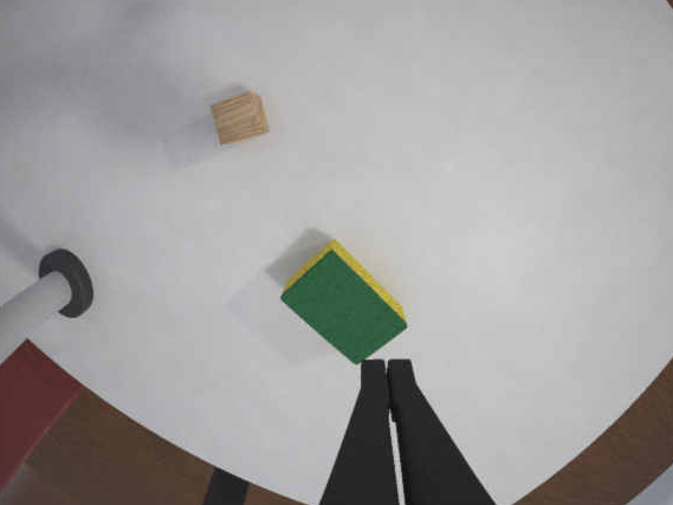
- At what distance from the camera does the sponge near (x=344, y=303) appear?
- about 12 in
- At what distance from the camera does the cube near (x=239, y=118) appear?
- about 10 in
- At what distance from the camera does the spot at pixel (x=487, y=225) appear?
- about 12 in
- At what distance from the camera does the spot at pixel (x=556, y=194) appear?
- about 12 in
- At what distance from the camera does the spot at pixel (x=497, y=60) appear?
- about 10 in
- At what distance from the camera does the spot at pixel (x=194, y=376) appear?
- about 16 in
